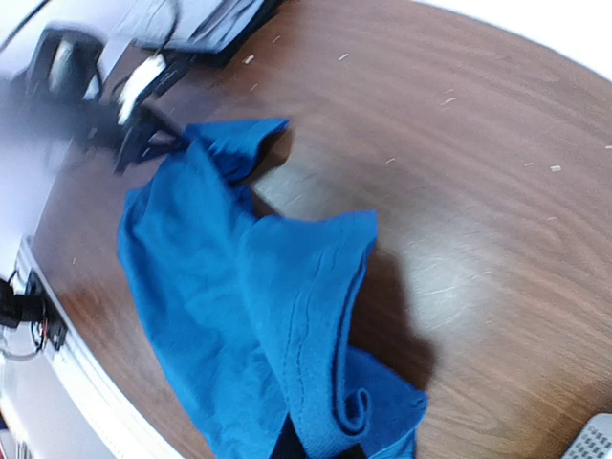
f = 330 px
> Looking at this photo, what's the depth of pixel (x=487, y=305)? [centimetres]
27.2 centimetres
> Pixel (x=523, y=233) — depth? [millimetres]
271 millimetres
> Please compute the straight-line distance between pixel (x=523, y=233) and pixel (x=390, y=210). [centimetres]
13.9 centimetres
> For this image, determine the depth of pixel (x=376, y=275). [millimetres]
312 millimetres
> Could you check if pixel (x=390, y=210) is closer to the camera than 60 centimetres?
Yes
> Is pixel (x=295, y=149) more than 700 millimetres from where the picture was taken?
No
